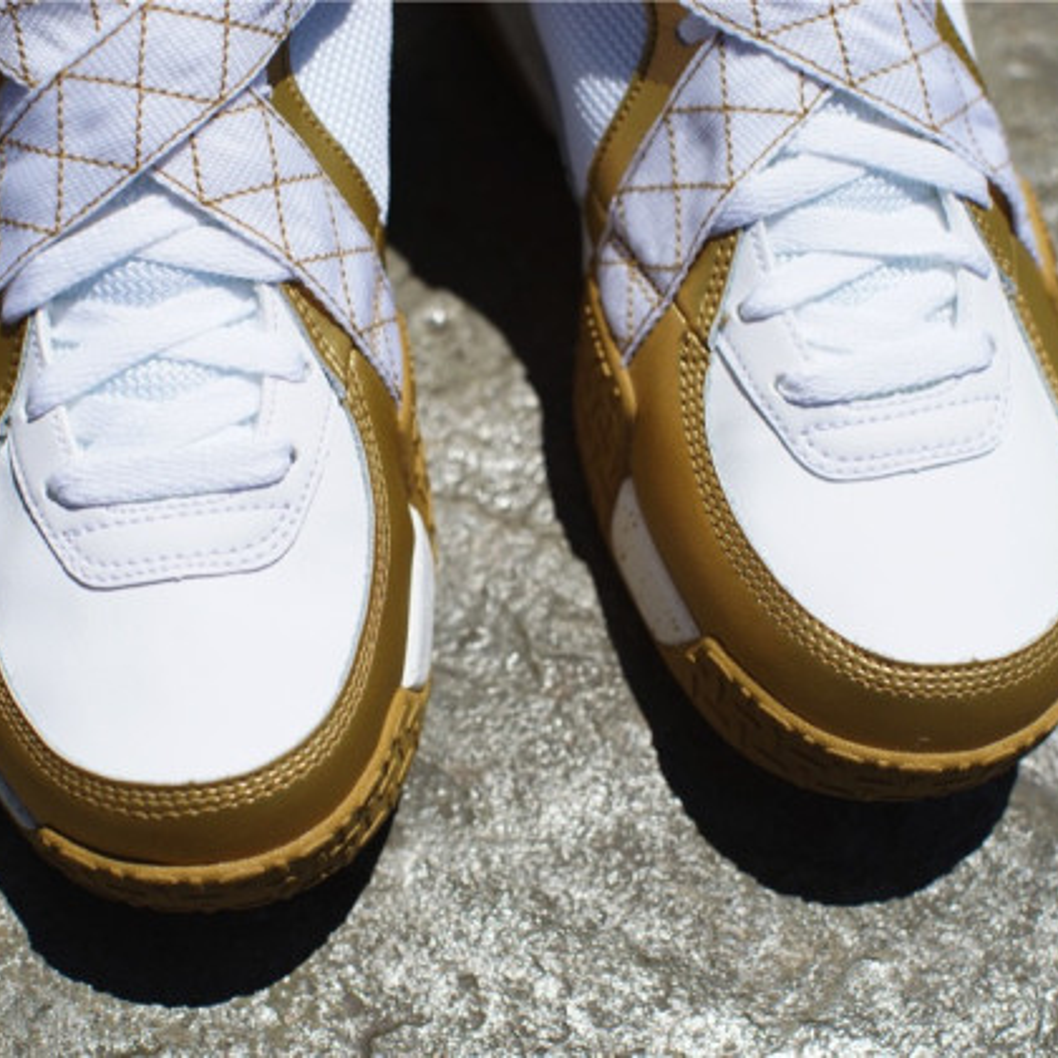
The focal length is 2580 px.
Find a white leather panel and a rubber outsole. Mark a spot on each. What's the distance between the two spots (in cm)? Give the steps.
White leather panel: at (182, 633), depth ≈ 53.7 cm
Rubber outsole: at (741, 688), depth ≈ 56.4 cm
Difference across the image ≈ 12.0 cm
Depth difference = 56.4 − 53.7 = 2.7 cm
Straight-line distance = √(difference across the image² + depth difference²) = √(12.0² + 2.7²) = 12.3 cm
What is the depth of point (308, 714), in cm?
53.9
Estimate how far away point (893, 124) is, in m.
0.580
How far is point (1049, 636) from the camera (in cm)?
55.4
